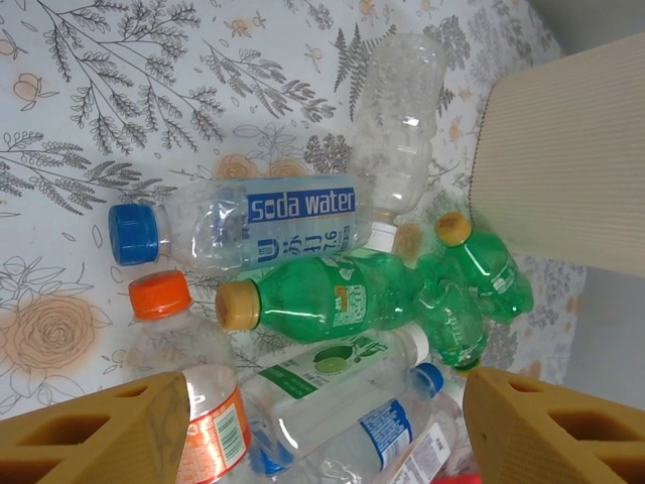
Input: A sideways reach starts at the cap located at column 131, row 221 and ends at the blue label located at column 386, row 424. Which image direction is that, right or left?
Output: Right
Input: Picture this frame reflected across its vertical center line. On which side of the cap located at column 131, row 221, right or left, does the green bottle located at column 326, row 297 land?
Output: Left
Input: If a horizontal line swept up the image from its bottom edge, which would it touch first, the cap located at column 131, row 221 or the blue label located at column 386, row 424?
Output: The blue label
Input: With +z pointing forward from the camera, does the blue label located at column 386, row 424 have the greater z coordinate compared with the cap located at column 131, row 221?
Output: Yes
